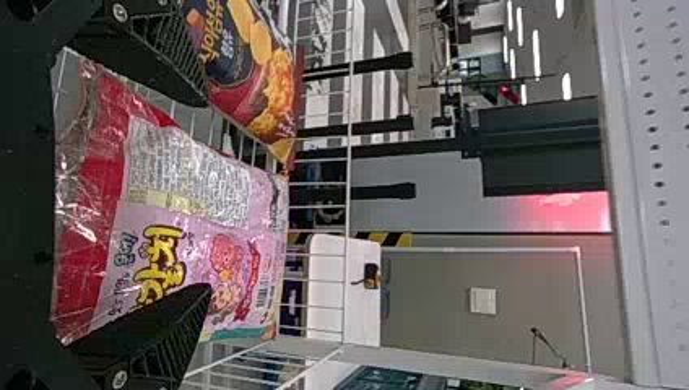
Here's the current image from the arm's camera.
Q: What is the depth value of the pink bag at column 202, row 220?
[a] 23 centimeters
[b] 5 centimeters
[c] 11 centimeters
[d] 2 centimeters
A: a
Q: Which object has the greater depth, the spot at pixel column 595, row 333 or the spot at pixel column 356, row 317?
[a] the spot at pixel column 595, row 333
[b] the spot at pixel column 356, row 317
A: a
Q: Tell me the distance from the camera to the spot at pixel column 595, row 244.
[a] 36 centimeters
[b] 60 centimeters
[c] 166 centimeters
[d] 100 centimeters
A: c
